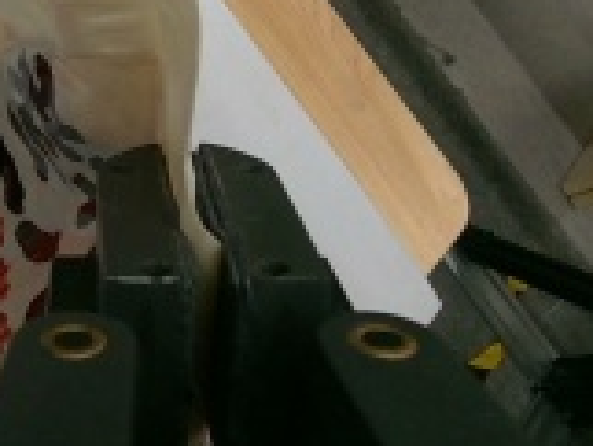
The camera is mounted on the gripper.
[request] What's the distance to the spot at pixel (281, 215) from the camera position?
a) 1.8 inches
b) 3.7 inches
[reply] b
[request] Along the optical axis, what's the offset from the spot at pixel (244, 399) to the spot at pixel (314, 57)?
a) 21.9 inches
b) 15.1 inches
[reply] b
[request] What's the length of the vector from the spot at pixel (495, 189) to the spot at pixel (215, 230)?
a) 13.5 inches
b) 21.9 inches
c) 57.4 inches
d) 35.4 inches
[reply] c
